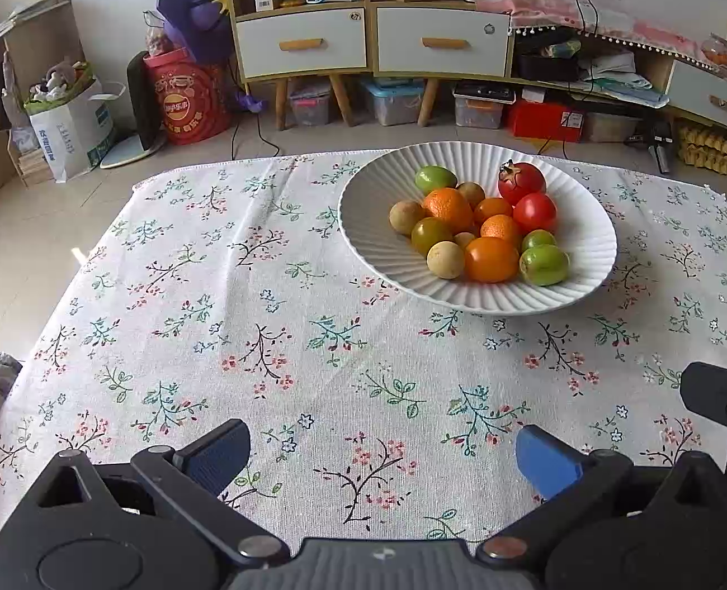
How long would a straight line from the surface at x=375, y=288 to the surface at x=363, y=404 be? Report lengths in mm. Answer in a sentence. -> The segment joining the surface at x=375, y=288 and the surface at x=363, y=404 has a length of 94 mm.
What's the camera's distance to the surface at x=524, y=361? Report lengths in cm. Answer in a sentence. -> The estimated depth of the surface at x=524, y=361 from the camera is 24.9 cm.
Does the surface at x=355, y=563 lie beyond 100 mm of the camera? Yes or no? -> no
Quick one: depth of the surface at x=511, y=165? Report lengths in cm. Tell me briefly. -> The surface at x=511, y=165 is at a depth of 30.6 cm.
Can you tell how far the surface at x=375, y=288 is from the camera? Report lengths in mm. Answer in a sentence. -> The z-distance from the camera to the surface at x=375, y=288 is 302 mm.
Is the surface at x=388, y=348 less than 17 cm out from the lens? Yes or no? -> no
